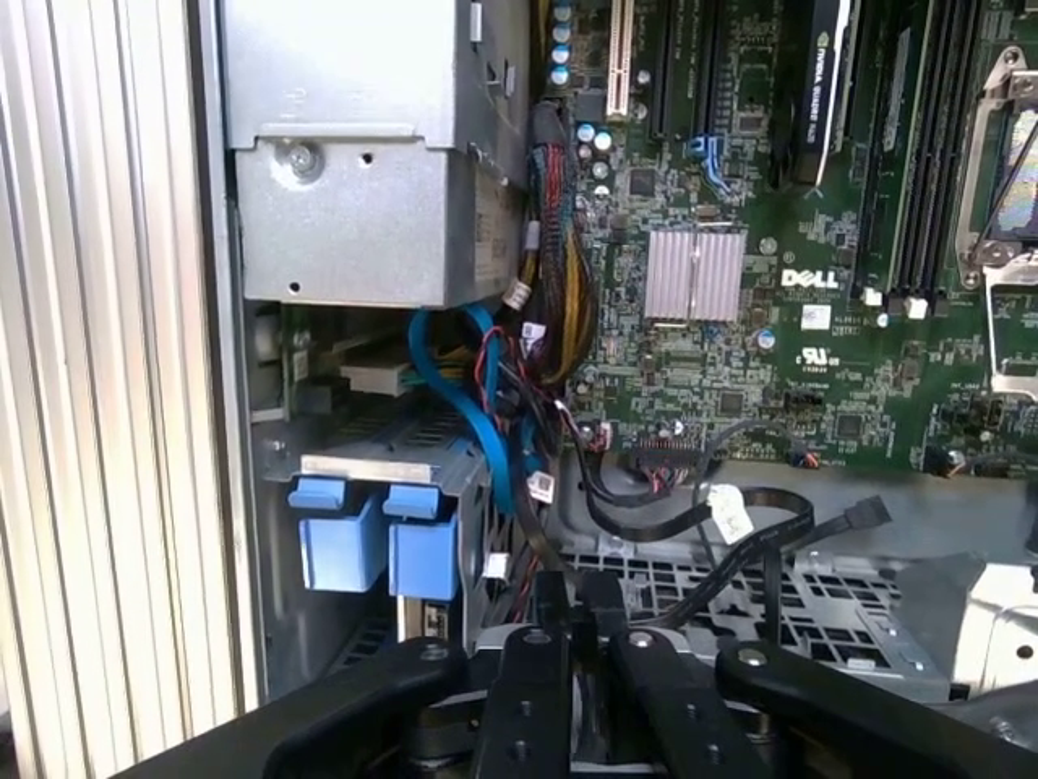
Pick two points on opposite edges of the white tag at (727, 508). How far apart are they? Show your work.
True span ≈ 2.1 cm
Opposite edges: (719, 485), (740, 539)
Span in the image = √((740 − 719)² + (539 − 485)²) = 58 px
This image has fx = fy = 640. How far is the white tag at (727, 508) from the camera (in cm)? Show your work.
Distance from the camera = focal length × true span ÷ span in the image = 640 × 2.1 ÷ 58 = 23.2 cm
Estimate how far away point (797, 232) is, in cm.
29.8
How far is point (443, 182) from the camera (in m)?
0.175
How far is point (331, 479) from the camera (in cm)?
21.0
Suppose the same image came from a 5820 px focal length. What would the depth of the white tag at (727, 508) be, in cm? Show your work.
Distance from the camera = focal length × true span ÷ span in the image = 5820 × 2.1 ÷ 58 = 210.7 cm
